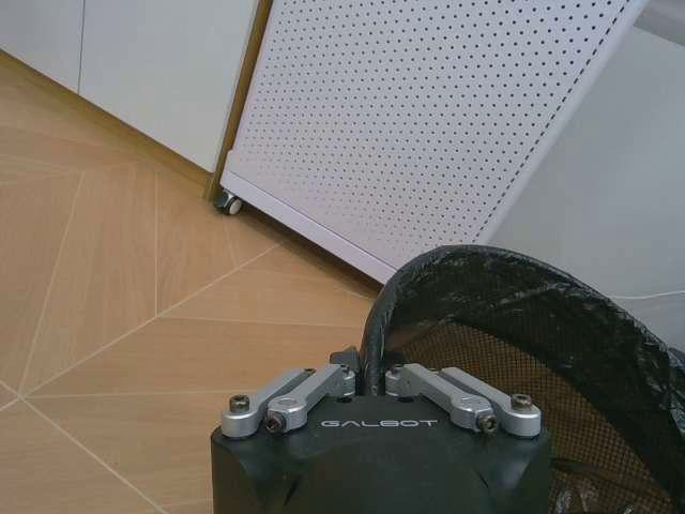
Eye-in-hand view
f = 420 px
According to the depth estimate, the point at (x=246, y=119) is 84.8 centimetres from the camera.
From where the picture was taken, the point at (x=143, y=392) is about 52.2 centimetres away.
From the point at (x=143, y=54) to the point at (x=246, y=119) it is 26.3 centimetres.
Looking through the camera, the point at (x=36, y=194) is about 75.4 centimetres away.
